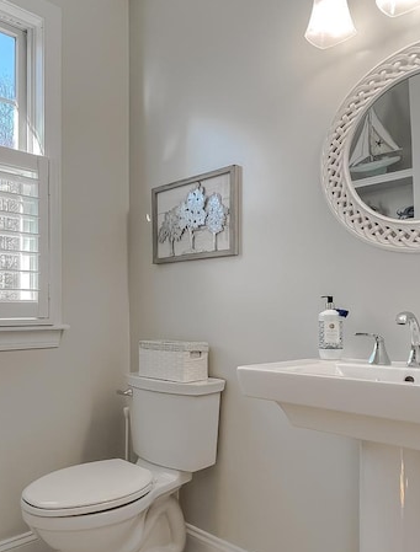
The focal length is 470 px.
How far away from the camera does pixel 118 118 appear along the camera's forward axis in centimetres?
230

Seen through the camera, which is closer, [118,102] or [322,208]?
[322,208]

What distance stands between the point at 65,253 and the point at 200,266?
0.59 metres

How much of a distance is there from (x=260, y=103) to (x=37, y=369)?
1362 millimetres

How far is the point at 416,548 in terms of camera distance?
1.06m

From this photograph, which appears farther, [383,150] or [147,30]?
[147,30]

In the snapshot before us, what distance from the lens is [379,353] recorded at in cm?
137

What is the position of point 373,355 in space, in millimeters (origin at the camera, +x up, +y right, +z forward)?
(-231, 461, 1377)

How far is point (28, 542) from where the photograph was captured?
1.79 m

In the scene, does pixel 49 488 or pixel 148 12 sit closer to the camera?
pixel 49 488

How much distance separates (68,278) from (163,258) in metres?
0.43

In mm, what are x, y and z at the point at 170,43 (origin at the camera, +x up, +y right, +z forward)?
(1036, -185, 2148)

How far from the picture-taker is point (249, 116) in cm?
182

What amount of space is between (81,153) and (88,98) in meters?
0.26

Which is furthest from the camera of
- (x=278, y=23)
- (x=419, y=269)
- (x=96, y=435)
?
(x=96, y=435)

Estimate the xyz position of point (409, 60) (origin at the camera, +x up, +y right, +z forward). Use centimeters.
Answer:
(60, 56, 142)

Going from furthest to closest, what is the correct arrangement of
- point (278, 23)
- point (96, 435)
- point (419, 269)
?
1. point (96, 435)
2. point (278, 23)
3. point (419, 269)

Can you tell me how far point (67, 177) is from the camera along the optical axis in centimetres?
205

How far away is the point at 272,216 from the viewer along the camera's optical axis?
5.67ft

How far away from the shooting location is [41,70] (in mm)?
1992

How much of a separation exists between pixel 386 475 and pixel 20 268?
1.48 meters

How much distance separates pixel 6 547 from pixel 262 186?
1705mm

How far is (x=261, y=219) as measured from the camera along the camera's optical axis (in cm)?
176
